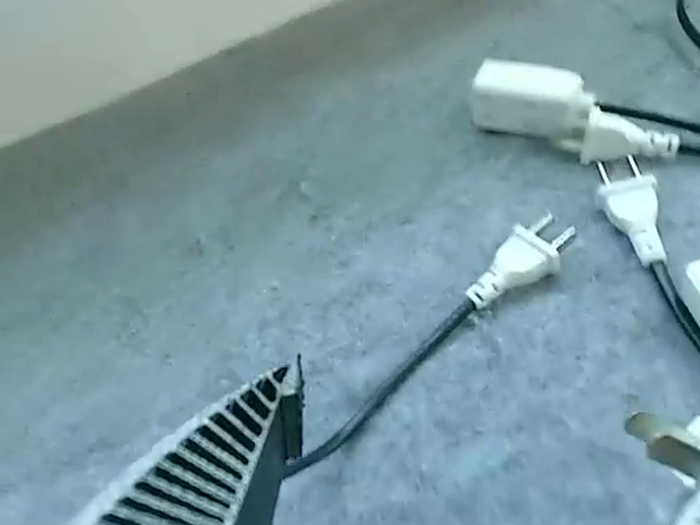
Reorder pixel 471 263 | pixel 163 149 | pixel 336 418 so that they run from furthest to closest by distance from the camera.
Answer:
pixel 163 149
pixel 471 263
pixel 336 418

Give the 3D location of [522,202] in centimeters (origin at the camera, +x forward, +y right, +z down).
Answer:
(29.1, 7.9, -2.7)

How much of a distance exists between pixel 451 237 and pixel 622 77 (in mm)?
123

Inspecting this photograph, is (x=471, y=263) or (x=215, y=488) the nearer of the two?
(x=215, y=488)

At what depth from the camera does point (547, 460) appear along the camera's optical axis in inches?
8.64

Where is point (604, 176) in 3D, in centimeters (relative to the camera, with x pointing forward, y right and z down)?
(28.2, 11.1, -3.8)

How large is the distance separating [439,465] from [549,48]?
23.9cm

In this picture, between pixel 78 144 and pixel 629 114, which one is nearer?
pixel 629 114

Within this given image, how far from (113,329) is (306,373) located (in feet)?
0.380

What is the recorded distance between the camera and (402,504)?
0.736 feet

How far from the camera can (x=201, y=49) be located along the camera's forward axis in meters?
0.464

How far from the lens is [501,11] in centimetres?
38.5

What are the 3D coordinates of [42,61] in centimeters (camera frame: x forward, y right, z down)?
(44.4, -21.8, -14.2)

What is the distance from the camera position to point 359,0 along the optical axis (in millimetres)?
443

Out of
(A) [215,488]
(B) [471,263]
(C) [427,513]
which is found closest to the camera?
(A) [215,488]

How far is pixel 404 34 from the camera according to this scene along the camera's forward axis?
0.401 metres

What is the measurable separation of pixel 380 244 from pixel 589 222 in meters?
0.092

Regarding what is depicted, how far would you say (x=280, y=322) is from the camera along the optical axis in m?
0.290

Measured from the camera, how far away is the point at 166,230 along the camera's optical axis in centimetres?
35.5

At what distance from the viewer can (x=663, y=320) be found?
0.782 ft

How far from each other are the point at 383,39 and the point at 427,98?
73 millimetres

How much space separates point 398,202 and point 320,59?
0.487ft

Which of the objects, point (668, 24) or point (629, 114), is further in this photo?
point (668, 24)
